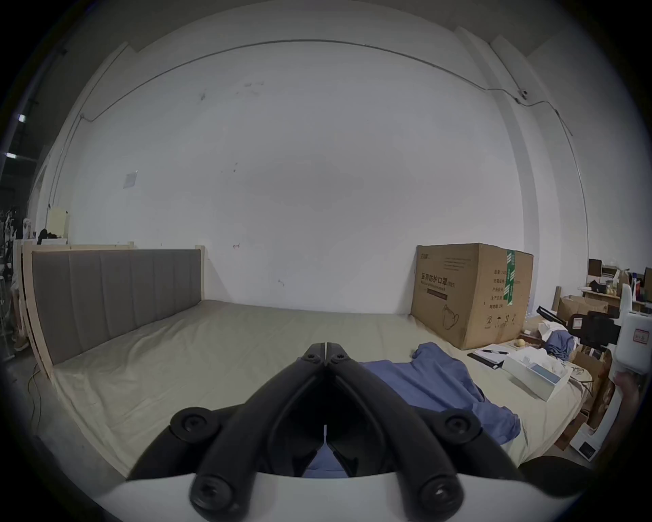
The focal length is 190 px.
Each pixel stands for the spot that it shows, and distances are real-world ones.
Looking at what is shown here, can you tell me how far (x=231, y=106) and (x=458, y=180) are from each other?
6.674ft

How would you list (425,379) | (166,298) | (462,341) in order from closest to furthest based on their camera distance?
(425,379), (462,341), (166,298)

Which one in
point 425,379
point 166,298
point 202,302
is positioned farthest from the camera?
point 202,302

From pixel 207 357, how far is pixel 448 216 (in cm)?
169.4

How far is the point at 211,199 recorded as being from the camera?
3.957ft

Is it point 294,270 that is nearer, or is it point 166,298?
point 166,298

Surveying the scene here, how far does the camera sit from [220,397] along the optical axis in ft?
1.207

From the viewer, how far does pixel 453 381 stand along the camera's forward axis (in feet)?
1.473

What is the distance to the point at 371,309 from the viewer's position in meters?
1.293

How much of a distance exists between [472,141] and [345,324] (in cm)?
202.9

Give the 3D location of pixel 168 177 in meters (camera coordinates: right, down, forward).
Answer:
(-1.333, -0.716, 1.170)

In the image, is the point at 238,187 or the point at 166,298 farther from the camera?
the point at 238,187

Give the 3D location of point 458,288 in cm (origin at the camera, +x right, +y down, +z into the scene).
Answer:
(64.6, 13.0, 79.7)

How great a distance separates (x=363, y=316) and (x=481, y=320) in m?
0.699

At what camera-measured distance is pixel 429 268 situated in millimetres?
1106

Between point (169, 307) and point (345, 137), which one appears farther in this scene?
point (345, 137)

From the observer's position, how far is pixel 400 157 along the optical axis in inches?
49.17

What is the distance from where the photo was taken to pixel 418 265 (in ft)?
4.120

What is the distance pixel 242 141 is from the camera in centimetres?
119.4

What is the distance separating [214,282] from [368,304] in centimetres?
111.4

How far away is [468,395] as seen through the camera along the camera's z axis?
36.9cm

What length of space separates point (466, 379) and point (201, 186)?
6.092ft

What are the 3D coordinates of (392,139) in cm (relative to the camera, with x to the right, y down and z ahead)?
(50.9, -93.9, 123.9)
